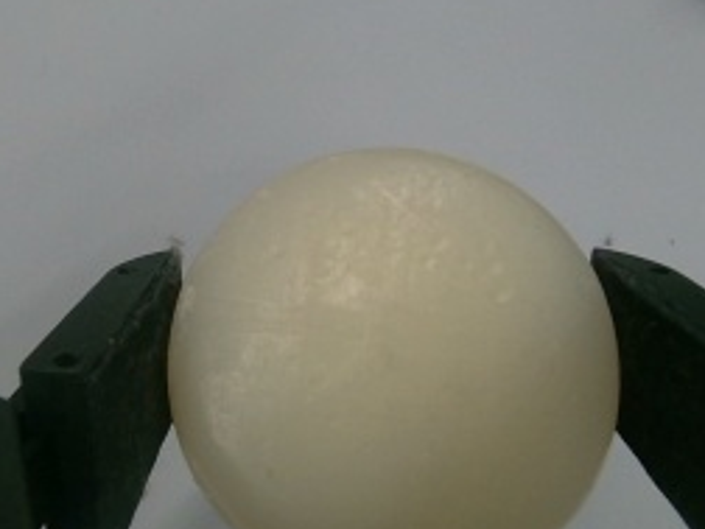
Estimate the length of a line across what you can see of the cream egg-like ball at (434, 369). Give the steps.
Real size: about 6.1 cm
Edges: (169, 369), (616, 369)
Apparent size = 616 - 169 = 447 px
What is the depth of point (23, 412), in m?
0.069
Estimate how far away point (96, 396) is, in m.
0.068
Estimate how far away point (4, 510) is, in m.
0.053
